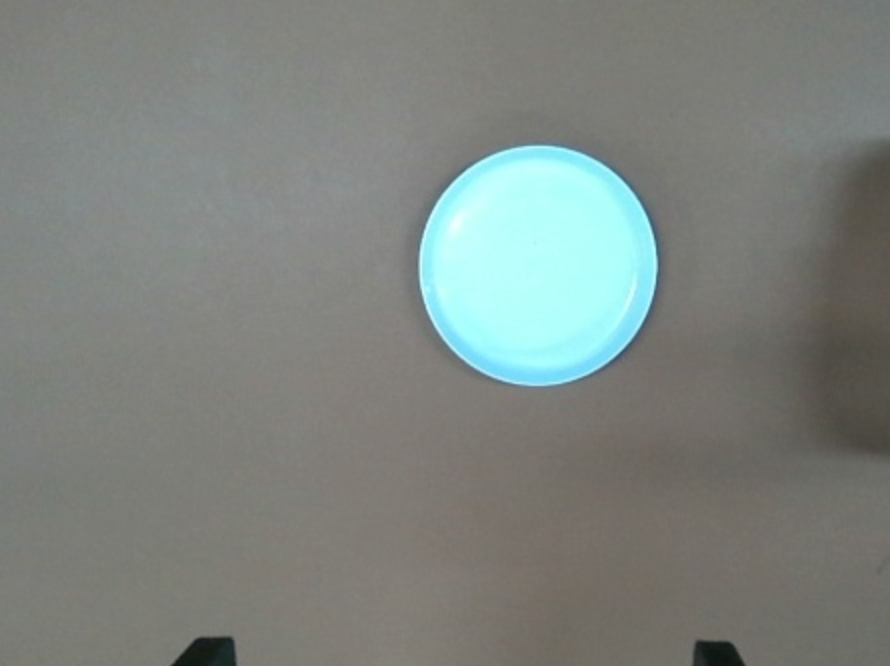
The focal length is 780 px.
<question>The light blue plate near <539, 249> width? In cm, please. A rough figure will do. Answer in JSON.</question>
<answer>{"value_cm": 18}</answer>
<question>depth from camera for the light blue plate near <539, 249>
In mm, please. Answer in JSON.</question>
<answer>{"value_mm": 610}</answer>
